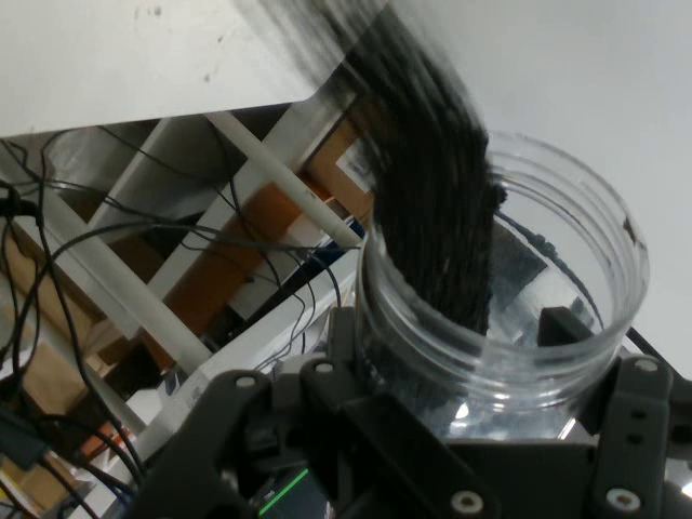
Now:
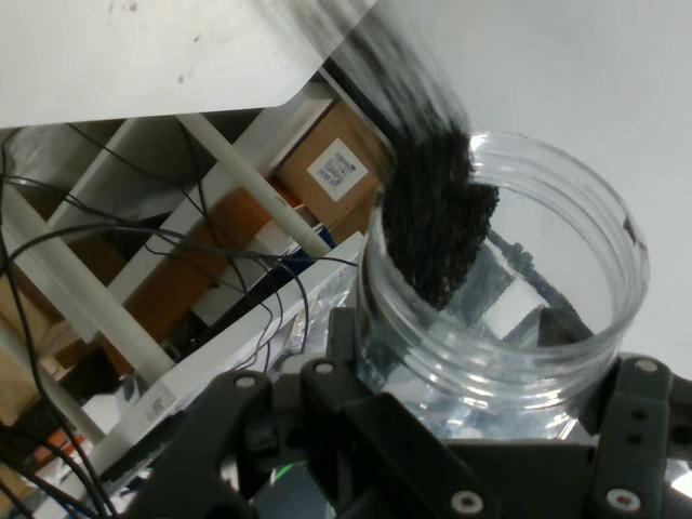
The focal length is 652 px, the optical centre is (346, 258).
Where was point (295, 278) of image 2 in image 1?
[327, 269]
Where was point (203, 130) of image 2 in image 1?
[232, 128]
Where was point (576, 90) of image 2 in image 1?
[603, 71]
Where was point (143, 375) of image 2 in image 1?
[184, 368]
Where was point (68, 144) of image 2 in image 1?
[105, 148]
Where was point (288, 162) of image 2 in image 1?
[317, 157]
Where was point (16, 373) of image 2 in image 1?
[63, 371]
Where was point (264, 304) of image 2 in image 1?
[297, 295]
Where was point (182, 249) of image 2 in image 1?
[217, 244]
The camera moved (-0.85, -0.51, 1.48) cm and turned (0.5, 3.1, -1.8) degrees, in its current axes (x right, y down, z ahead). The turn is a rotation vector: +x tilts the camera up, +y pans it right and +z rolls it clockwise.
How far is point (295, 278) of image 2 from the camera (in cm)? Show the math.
Same point in image 1: (327, 269)
Lens distortion: small
Corrected for the turn = (327, 269) rotated by (-0.5, -3.1, 1.8) degrees = (291, 274)
Shift in x = 291 - 295 = -4 px, too small to triangulate
Estimated depth ≈ 98.4 cm
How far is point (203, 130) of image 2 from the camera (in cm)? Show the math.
Same point in image 1: (232, 128)
Lens distortion: small
Corrected for the turn = (232, 128) rotated by (-0.5, -3.1, 1.8) degrees = (200, 128)
Shift in x = 200 - 203 = -3 px, too small to triangulate
Estimated depth ≈ 121.3 cm
